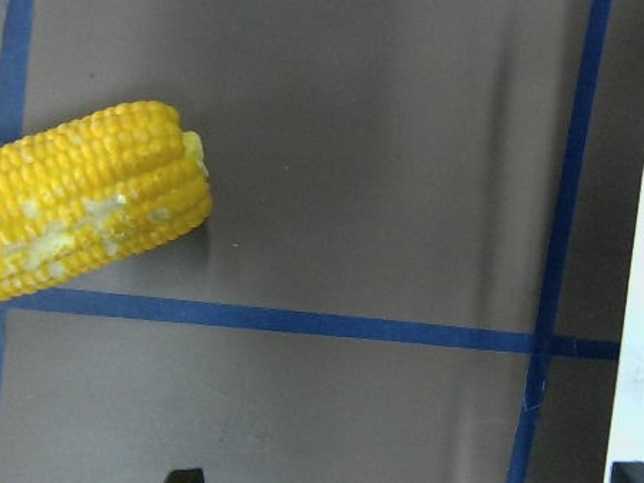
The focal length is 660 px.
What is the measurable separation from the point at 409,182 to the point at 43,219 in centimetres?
14.9

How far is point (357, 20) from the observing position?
0.277 metres

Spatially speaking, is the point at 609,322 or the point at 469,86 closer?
the point at 469,86

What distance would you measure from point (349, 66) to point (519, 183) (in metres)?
0.095

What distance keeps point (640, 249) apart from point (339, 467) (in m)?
0.194

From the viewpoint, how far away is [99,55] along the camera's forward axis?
0.261 m

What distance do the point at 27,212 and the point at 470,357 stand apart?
200 millimetres

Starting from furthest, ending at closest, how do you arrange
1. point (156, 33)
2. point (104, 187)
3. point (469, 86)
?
1. point (469, 86)
2. point (156, 33)
3. point (104, 187)

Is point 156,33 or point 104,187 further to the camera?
point 156,33

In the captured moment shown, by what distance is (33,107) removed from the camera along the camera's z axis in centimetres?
26.0

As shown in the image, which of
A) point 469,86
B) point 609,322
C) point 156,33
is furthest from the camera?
point 609,322

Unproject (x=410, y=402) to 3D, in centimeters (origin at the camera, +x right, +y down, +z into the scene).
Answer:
(4.2, 7.5, 30.9)

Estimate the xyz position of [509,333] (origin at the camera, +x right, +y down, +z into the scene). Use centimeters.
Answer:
(8.9, 4.4, 31.3)

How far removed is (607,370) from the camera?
32.7 centimetres

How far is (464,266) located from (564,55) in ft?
0.349

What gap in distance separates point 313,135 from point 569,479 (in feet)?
0.711

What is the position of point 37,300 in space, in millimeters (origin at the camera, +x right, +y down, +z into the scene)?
(-114, 24, 271)

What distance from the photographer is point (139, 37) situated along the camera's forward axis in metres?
0.263

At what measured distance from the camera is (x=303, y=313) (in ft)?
0.959

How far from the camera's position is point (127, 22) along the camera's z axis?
26.1 cm

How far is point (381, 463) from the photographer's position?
31.1 cm

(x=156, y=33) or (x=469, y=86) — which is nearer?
(x=156, y=33)

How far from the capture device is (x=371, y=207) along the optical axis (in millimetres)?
291
